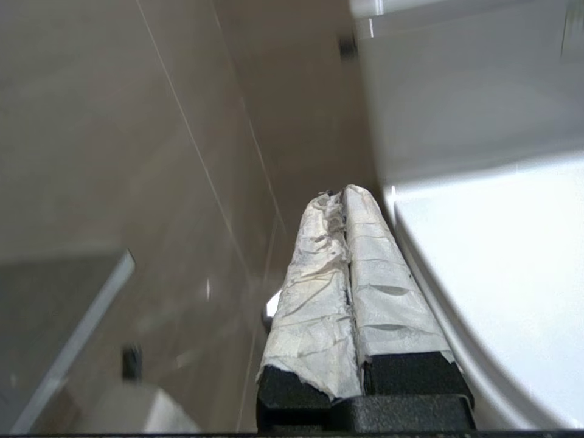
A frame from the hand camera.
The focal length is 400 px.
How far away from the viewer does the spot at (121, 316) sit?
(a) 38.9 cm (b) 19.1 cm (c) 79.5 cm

a

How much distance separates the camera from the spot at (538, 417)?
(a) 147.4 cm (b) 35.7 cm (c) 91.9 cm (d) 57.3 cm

b

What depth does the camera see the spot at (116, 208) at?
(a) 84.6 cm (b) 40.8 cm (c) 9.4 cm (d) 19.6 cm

b

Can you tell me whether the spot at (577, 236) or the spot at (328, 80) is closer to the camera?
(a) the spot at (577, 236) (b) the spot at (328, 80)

a

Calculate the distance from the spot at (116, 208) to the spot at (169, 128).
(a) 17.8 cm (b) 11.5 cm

a

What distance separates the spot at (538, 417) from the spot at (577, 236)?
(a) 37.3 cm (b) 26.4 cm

b

